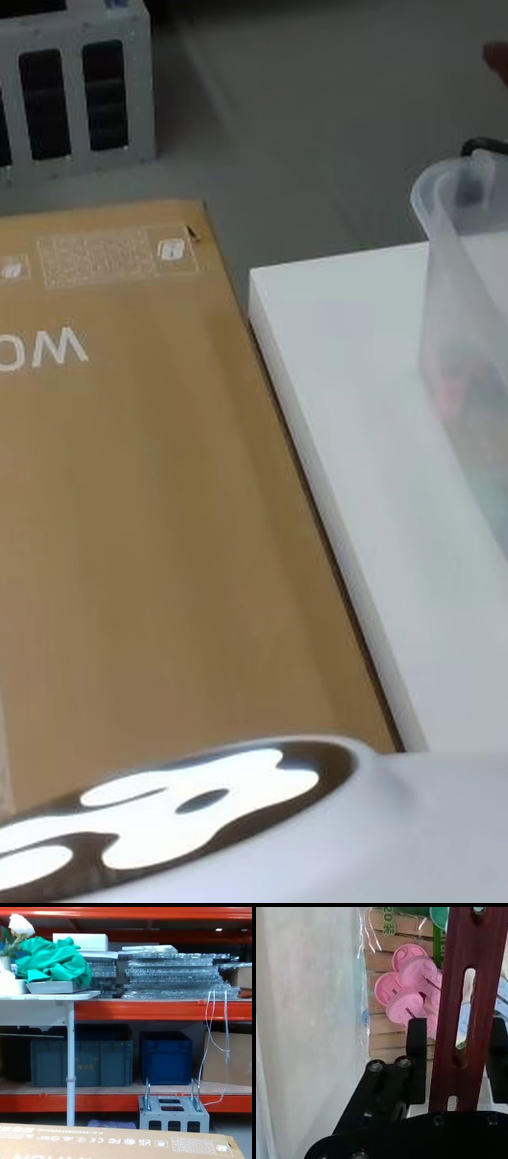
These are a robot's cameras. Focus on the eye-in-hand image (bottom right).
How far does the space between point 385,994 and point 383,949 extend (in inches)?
1.25

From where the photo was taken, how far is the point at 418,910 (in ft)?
0.82

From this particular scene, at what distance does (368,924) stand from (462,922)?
0.15m

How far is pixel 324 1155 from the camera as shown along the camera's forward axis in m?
0.12

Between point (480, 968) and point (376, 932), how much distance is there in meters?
0.15

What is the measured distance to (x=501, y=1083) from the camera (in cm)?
15.0

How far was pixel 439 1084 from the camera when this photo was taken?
0.484 ft

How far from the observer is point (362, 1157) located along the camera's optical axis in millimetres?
116

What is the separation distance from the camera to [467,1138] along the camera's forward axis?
11.8cm

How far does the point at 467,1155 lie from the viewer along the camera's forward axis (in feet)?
0.37

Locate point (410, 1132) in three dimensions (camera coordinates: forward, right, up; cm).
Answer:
(12.2, 0.9, -3.1)

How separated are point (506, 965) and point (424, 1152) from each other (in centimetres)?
17.6

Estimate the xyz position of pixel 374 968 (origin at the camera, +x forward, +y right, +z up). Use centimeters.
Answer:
(26.8, -0.5, 4.6)

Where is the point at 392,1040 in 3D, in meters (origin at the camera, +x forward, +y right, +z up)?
(0.275, 0.008, -0.005)

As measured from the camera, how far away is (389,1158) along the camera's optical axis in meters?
0.12

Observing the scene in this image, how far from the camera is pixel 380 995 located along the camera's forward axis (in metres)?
0.26
